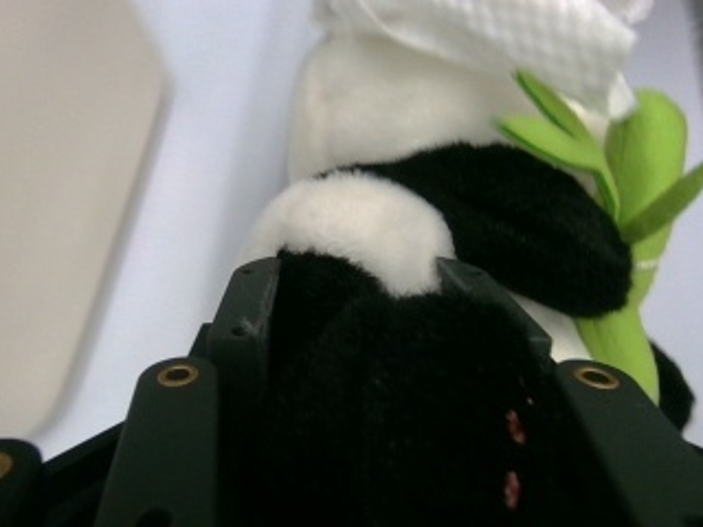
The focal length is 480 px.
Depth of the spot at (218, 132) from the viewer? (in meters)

0.284

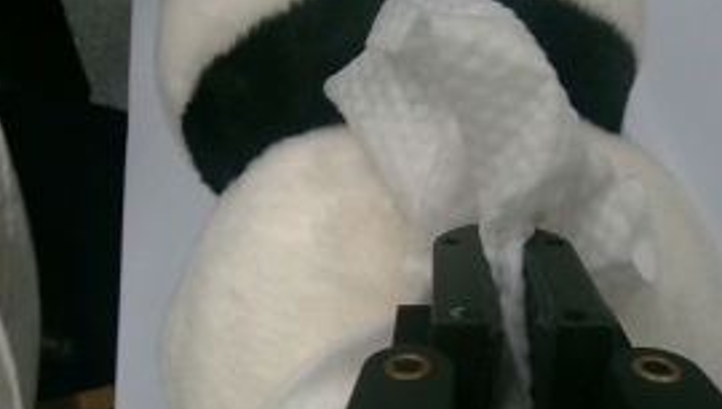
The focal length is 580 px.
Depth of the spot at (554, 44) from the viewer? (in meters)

0.141

